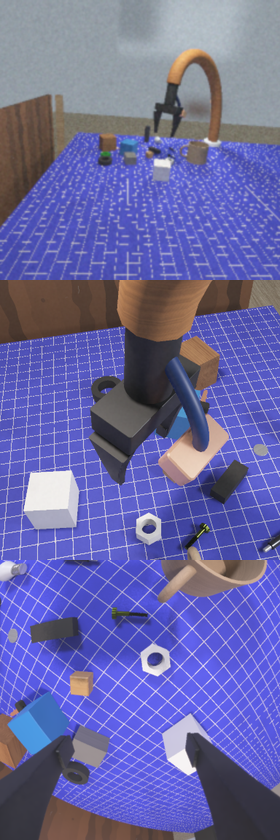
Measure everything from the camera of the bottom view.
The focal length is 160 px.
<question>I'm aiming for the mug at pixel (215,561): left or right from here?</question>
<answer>right</answer>
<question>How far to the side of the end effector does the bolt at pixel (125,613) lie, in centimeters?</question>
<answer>0.8 centimeters left</answer>
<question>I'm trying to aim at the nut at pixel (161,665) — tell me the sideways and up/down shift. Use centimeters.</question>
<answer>3.3 centimeters right, then 3.5 centimeters up</answer>
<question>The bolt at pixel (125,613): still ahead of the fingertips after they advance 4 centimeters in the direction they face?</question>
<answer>yes</answer>
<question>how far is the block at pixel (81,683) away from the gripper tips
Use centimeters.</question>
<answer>11.3 centimeters</answer>
